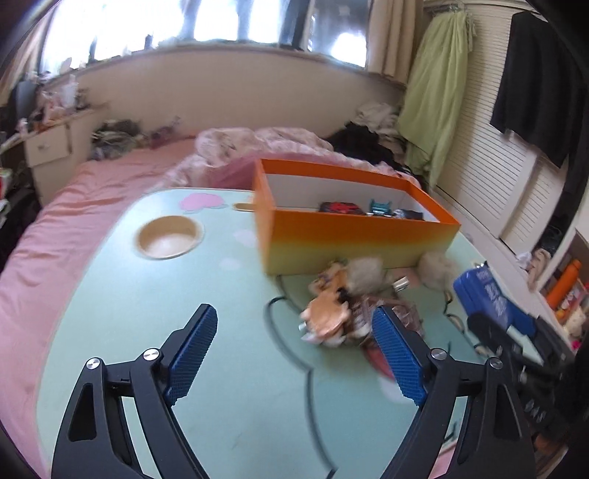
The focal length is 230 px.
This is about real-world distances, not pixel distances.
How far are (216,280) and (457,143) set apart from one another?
1.25 meters

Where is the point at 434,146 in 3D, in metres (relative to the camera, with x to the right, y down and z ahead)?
(0.709, -0.503, 0.891)

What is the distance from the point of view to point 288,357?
0.477 ft

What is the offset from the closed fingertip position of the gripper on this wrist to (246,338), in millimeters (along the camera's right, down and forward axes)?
(-33, 31, 21)

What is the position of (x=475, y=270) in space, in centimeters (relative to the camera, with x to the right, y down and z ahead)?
(15.1, 1.9, 14.1)

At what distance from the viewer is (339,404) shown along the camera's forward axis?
122mm

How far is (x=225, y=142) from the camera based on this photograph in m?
0.62

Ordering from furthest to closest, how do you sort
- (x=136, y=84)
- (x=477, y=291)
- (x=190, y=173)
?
(x=136, y=84) > (x=190, y=173) > (x=477, y=291)

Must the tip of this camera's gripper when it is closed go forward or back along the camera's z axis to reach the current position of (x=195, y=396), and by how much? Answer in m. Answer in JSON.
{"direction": "back", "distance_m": 0.022}

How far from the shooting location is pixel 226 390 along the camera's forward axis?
0.12 metres

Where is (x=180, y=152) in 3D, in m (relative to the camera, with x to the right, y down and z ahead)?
(-0.534, -0.454, 0.921)

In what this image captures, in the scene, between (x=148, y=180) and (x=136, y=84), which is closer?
(x=148, y=180)

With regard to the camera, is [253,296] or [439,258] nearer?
[253,296]

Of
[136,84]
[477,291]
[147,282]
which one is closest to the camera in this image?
[477,291]

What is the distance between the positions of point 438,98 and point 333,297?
1.19 meters

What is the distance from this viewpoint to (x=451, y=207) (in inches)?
37.73

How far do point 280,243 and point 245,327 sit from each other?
71 millimetres

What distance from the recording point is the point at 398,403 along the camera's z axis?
0.401 feet

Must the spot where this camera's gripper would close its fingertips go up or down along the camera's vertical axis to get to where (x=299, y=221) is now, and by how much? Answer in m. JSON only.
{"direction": "up", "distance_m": 0.054}

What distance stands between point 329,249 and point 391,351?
0.12m

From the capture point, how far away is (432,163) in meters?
0.93

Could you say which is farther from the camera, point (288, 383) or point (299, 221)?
point (299, 221)

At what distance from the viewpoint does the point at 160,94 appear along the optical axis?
0.89 meters

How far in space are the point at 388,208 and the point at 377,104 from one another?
4.175 ft

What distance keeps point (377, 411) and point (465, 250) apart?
34.8 centimetres

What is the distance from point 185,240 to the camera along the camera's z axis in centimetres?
22.4

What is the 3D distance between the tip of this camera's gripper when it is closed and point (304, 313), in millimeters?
29
